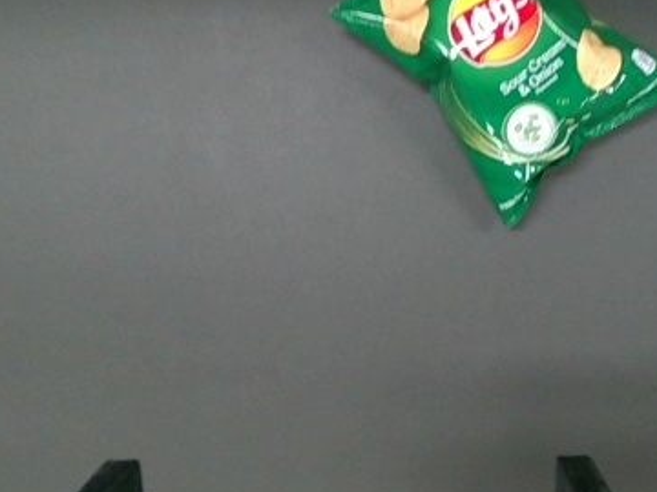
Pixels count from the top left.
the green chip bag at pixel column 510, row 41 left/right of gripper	Right
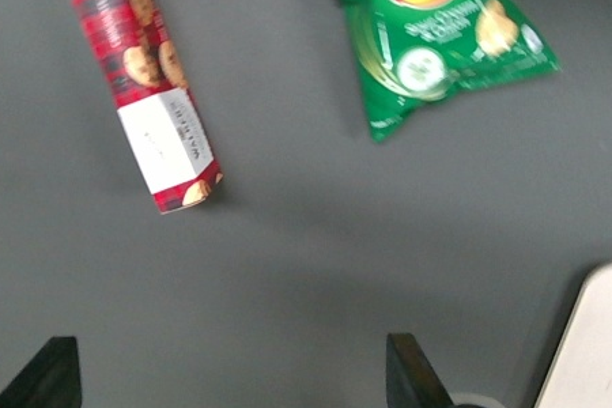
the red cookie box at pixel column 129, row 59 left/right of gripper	Left
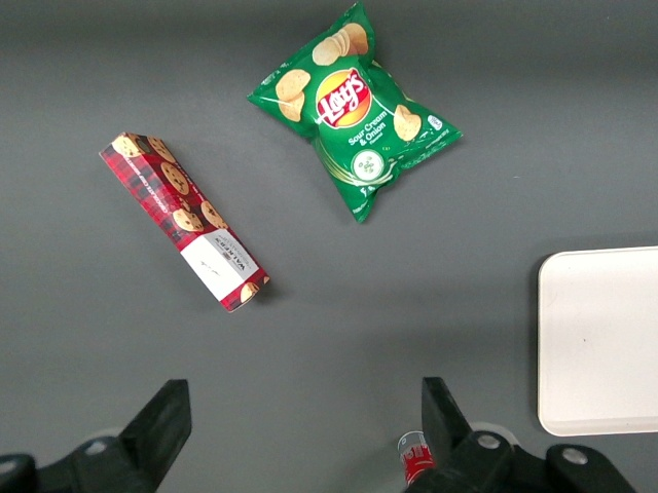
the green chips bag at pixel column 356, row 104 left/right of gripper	Right
